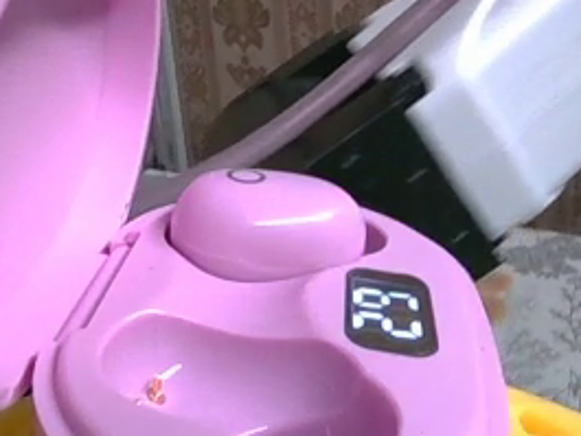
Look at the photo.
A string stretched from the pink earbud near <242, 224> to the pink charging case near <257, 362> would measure 1.5 cm.
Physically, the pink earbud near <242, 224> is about 2.0 cm in length.
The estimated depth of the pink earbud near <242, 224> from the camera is 8.5 cm.
